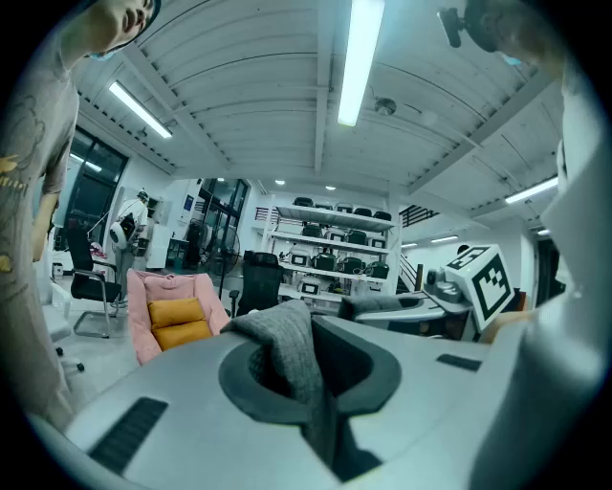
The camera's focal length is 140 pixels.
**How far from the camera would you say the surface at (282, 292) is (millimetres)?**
1932 mm

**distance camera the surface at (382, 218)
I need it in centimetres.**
223.9 cm

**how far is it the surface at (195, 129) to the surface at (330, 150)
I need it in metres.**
2.227 m

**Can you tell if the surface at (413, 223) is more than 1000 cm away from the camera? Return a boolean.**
false

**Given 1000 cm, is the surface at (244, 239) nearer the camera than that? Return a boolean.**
true

